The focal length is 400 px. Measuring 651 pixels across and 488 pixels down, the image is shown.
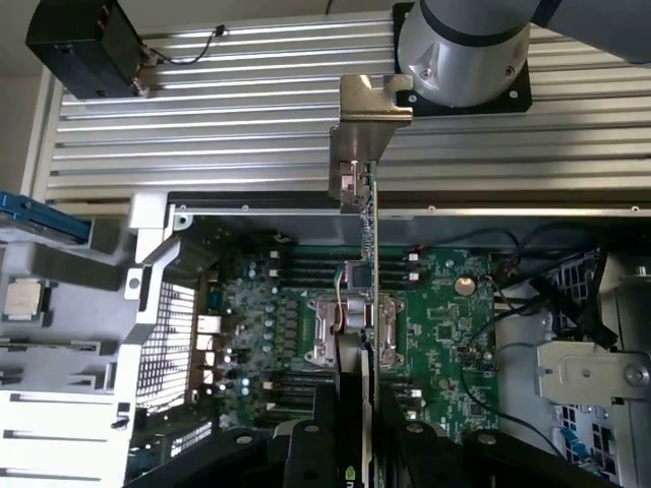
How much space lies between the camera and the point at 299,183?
1.597 feet

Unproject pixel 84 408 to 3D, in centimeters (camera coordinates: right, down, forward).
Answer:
(-27.5, 18.3, 45.4)

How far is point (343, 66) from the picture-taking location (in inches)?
20.30

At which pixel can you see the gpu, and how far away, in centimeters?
(373, 295), 14.4 centimeters

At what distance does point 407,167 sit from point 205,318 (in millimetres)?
287

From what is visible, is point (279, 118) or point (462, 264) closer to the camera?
point (462, 264)

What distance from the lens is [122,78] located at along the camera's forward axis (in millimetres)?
489

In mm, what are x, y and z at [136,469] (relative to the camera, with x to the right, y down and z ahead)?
(-142, 166, 298)

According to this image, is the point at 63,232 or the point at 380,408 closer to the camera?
the point at 380,408

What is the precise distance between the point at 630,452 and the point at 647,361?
2.80 inches

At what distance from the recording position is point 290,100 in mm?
510

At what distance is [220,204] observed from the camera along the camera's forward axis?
305mm

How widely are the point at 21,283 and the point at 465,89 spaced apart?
0.57 m

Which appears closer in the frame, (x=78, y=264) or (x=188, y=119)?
(x=78, y=264)

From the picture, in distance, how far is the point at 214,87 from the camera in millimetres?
525

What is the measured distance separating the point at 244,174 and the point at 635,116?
0.47 meters

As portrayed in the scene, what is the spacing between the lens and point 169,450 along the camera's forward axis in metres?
0.32

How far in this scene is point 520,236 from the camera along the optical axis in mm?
348
